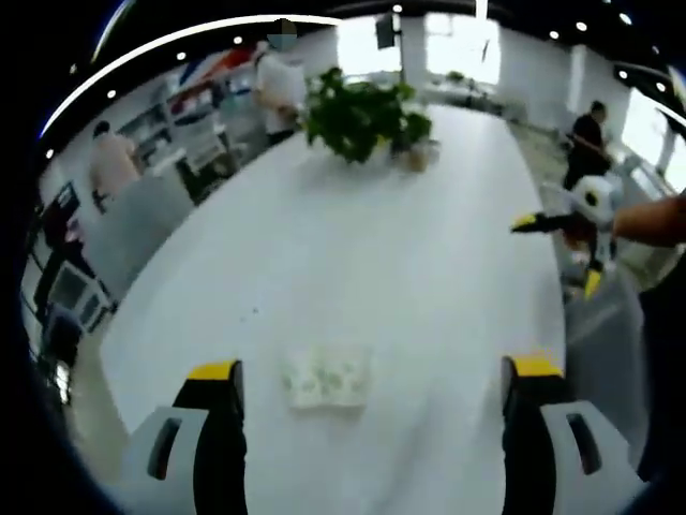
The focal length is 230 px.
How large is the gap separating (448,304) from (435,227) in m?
0.20

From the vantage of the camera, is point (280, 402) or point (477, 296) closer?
point (280, 402)

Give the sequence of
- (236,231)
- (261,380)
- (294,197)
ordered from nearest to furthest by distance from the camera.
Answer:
(261,380)
(236,231)
(294,197)

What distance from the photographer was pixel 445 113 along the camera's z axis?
123.3 cm

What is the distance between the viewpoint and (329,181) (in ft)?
2.21

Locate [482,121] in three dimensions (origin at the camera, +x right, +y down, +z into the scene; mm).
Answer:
(757, -922, 1133)

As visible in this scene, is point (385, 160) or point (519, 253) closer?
point (519, 253)

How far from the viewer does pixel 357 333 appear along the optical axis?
36.1 centimetres

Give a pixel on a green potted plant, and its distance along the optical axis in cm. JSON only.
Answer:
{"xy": [362, 118], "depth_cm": 48.4}

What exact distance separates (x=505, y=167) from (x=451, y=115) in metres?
0.79

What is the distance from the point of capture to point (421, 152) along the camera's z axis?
0.64 metres

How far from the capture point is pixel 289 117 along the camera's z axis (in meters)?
1.08

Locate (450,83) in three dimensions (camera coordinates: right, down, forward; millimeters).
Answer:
(1472, -3150, 2857)

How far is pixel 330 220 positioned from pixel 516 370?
52.0cm

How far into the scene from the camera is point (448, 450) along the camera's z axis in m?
0.23

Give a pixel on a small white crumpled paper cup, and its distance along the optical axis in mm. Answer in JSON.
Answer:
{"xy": [328, 378], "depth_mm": 268}

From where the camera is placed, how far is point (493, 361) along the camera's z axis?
30.2 centimetres

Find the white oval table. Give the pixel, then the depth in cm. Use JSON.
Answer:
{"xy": [429, 268], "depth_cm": 43.2}

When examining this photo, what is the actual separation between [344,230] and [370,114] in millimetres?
311

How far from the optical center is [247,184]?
0.76m
